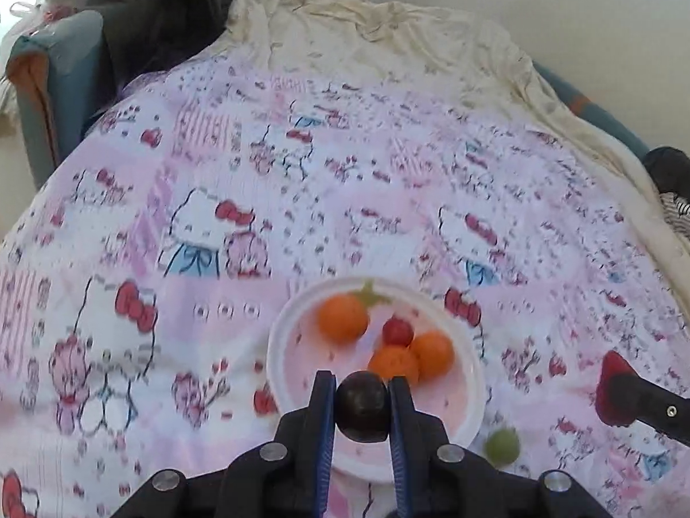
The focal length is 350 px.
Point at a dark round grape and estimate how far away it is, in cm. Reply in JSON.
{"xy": [363, 408], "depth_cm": 10.9}
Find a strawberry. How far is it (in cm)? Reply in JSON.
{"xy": [607, 405], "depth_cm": 14.1}
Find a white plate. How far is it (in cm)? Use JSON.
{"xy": [289, 341], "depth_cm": 28.9}
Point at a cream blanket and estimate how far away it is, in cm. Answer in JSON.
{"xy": [415, 42], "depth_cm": 105.3}
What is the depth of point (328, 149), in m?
0.491
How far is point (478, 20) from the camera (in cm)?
110.8
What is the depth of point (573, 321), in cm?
40.2
